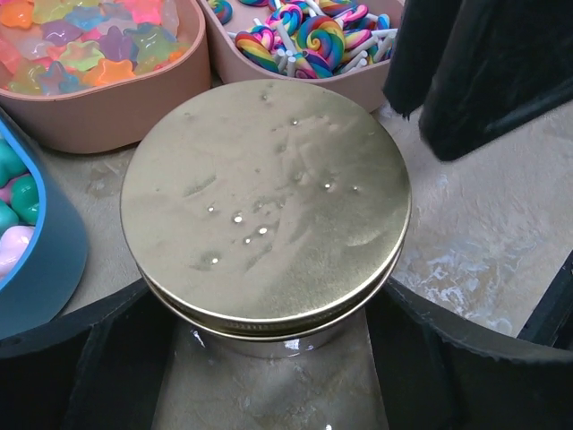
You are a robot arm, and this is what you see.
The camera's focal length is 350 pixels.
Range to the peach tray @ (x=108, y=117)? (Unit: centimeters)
15.3 cm.
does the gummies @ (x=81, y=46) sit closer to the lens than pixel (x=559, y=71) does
No.
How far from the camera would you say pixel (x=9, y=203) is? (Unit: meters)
0.140 m.
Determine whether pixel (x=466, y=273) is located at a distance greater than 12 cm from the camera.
Yes.
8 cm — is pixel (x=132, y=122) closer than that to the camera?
No.
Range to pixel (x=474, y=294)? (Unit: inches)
6.3 in.
